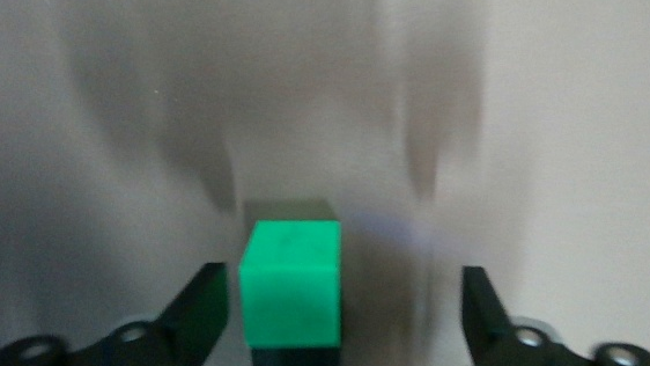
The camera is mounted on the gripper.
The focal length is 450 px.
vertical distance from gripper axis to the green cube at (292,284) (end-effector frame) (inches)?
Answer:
0.5 inches up in the wrist view.
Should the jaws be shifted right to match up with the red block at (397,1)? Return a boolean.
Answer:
This photo doesn't show any red block.
